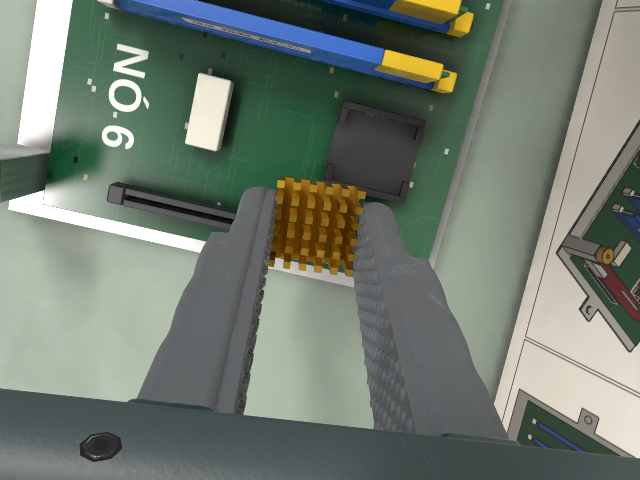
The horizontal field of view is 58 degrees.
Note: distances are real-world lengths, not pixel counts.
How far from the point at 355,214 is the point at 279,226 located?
0.093ft

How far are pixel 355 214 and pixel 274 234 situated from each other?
3.3 centimetres

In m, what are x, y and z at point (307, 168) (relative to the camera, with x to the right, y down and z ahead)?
(-0.006, -0.032, 0.259)

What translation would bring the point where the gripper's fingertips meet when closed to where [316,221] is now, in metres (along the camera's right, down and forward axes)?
(0.001, -0.002, 0.005)

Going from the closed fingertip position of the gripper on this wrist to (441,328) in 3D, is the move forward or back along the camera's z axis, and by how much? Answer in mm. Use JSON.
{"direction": "back", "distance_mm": 80}

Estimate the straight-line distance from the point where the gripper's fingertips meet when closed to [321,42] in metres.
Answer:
0.069

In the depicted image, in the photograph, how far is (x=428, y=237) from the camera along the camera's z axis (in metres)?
0.268

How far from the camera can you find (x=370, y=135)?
0.255m

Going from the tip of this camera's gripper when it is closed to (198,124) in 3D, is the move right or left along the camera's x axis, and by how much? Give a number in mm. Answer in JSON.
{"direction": "left", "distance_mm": 49}

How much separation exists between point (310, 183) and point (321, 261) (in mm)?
29

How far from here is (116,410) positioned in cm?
7.5

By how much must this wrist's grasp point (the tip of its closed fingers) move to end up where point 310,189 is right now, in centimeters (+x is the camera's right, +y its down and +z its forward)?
(-0.1, -1.2, -1.2)

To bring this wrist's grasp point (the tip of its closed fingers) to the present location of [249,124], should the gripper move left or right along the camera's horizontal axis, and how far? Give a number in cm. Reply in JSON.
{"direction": "left", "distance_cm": 2.9}

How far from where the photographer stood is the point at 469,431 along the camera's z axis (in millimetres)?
97

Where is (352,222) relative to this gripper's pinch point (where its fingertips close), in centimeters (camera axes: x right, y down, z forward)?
(1.3, -0.1, -0.5)

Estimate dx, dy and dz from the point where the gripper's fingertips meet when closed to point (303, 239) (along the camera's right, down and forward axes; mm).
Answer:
(-4, 5, 6)

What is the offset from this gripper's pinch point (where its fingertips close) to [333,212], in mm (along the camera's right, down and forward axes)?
(7, -5, 5)

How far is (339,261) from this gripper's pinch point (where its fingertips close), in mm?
18

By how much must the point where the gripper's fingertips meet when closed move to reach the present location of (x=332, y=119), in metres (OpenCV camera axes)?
(0.007, -0.048, 0.047)

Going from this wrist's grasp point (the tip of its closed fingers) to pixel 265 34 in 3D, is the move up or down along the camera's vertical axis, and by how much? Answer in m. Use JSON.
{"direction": "up", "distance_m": 0.071}
